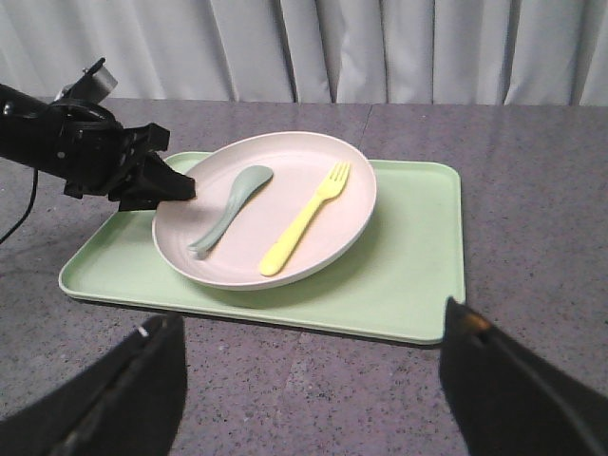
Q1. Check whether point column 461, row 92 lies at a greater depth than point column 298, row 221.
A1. yes

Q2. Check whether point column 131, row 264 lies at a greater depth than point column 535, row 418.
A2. yes

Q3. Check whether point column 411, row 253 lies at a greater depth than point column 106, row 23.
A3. no

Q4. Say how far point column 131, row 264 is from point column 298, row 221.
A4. approx. 175 millimetres

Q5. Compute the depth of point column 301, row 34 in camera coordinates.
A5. approx. 709 millimetres

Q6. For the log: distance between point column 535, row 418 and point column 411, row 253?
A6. approx. 382 millimetres

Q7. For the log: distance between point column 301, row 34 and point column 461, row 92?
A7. approx. 257 millimetres

